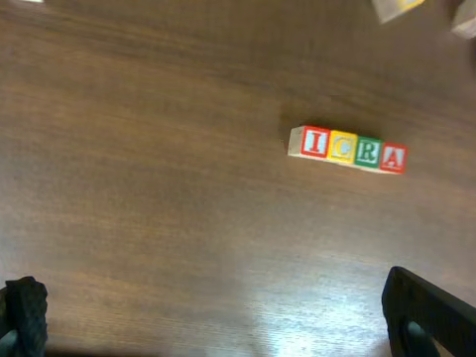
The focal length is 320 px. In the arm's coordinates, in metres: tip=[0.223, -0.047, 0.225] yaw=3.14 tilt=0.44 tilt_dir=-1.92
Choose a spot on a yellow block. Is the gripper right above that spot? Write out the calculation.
Yellow block: at (341, 150)
Where the gripper would land: (168, 200)
Error right in the picture ≈ 0.176 m
Error up in the picture ≈ 0.053 m
Picture right, in the arm's axes = (cos(yaw), sin(yaw)) = (cos(3.14), sin(3.14)) = (-1.000, 0.002)
Picture up, in the arm's axes = (-sin(yaw), cos(yaw)) = (-0.002, -1.000)
Move = error right * picture right + error up * picture up = 0.176 * (-1.000, 0.002) + 0.053 * (-0.002, -1.000) = (-0.176, -0.053) m
Target = tip + move = (0.223, -0.047) + (-0.176, -0.053) = (0.047, -0.100) m
Length of the move = sqrt((-0.176)^2 + (-0.053)^2) = 0.184 m
Lined up (within 0.02 m)? 0.184 >= 0.02, so no
